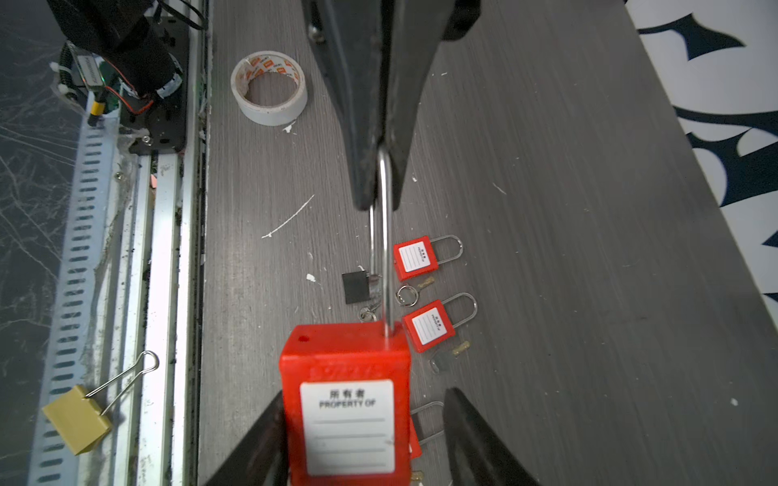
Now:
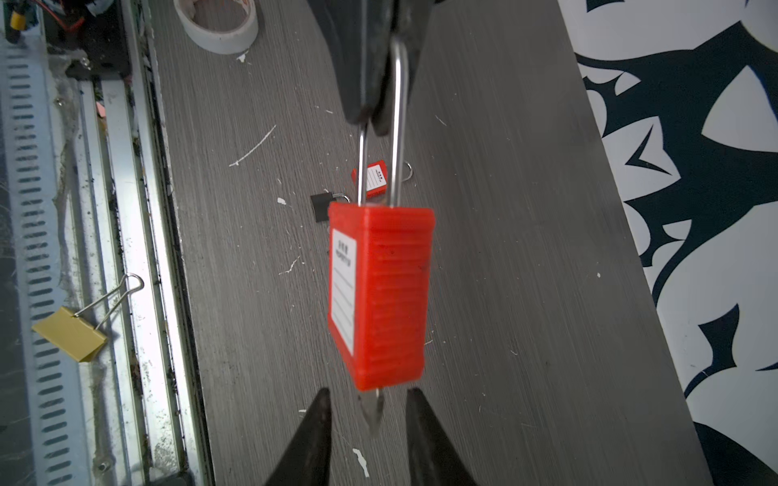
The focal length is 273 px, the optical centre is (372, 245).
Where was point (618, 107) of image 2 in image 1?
[744, 171]
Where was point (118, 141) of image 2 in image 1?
[162, 211]
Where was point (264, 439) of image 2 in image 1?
out of view
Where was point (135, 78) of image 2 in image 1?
[188, 151]
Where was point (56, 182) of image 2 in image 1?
[101, 252]
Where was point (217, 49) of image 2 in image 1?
[265, 121]
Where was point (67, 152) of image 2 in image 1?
[115, 223]
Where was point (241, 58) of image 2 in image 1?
[287, 129]
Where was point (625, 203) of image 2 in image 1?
[766, 296]
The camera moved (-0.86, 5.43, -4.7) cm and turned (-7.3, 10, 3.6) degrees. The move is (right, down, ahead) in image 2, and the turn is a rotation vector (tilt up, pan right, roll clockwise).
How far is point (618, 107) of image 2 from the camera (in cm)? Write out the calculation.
In image 1: (744, 171)
Lens distortion: small, but non-square pixels can throw off triangulation
Depth ≈ 50.6 cm
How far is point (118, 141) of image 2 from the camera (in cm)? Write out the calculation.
In image 1: (162, 211)
Lens distortion: small
Without the rotation = (162, 211) rotated by (7.3, -10, -3.6) degrees = (63, 183)
Disparity in x = 63 − 118 = -55 px
Pixels from centre = 63 − 372 = -309 px
Depth = (focal length × move right − pixels from centre × move ahead) ÷ disparity = (273 × (-0.86) − (-309) × (-4.7)) ÷ (-55) = (-234.78 − 1452.3) ÷ (-55) = -1687.08 ÷ (-55) = 30.7 cm
